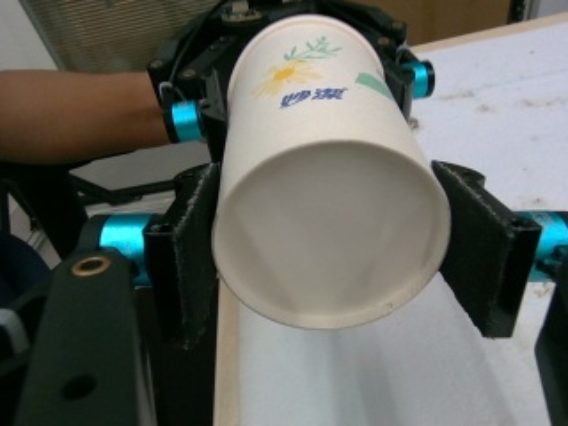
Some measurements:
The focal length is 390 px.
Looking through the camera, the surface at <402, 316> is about 21 centimeters away.
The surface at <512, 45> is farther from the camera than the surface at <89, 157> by 13 centimeters.
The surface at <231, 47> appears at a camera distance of 18 centimeters.
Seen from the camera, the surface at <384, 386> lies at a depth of 19 centimeters.
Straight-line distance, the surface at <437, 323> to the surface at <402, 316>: 2 centimeters.
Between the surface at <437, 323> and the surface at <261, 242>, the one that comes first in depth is the surface at <261, 242>.
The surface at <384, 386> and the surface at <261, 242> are 14 centimeters apart.
